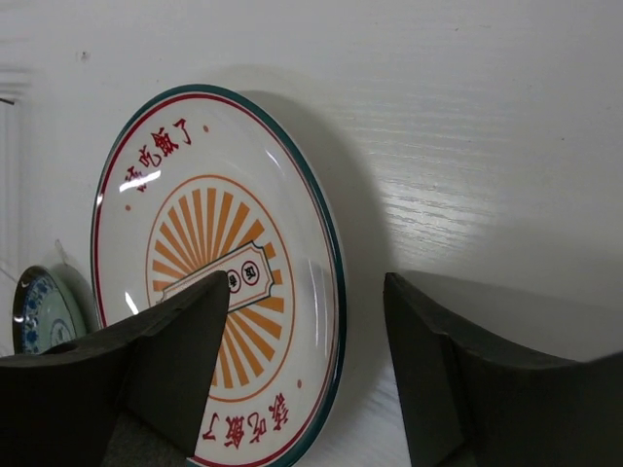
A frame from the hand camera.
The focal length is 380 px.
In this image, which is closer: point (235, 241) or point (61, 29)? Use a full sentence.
Of point (235, 241) and point (61, 29), nearest the camera position is point (235, 241).
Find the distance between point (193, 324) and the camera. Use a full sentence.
The distance from the camera to point (193, 324) is 10.7 cm.
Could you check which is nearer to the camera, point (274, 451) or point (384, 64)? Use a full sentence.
Of point (274, 451) and point (384, 64), the camera is closer to point (384, 64).
